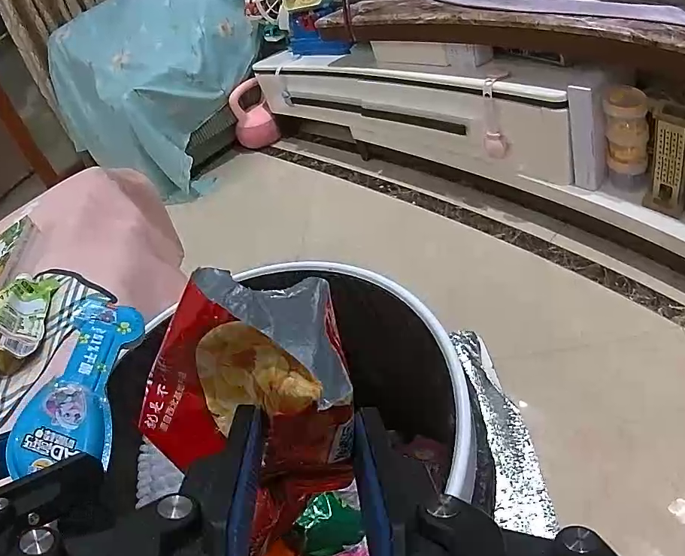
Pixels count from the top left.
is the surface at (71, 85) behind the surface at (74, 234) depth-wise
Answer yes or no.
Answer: Yes.
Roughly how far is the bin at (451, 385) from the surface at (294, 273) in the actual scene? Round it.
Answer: 0.11 meters.
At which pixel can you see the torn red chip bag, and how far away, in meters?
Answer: (247, 377), 0.11 meters
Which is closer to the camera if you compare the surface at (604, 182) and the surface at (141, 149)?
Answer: The surface at (604, 182).
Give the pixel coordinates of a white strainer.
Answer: No white strainer in view, so I can't say.
